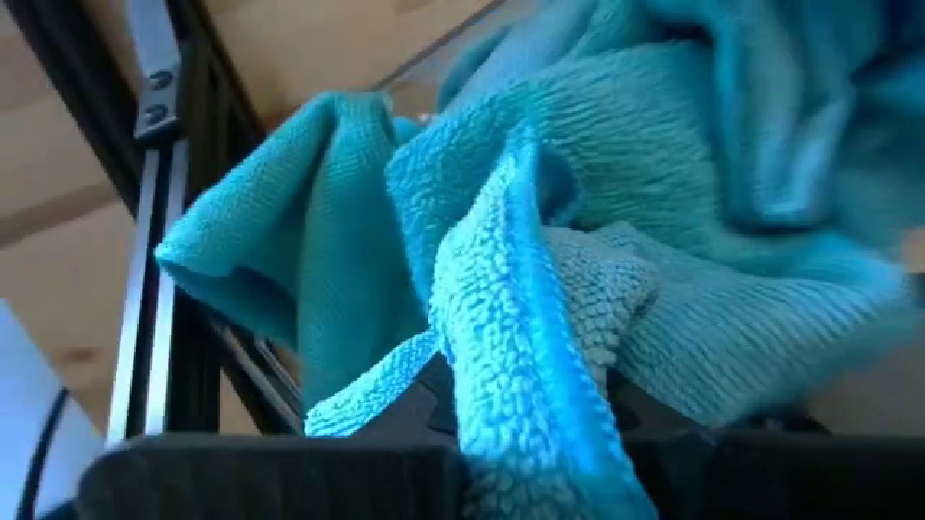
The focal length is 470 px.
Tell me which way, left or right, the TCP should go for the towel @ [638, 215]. Right!
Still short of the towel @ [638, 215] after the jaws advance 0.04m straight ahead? no
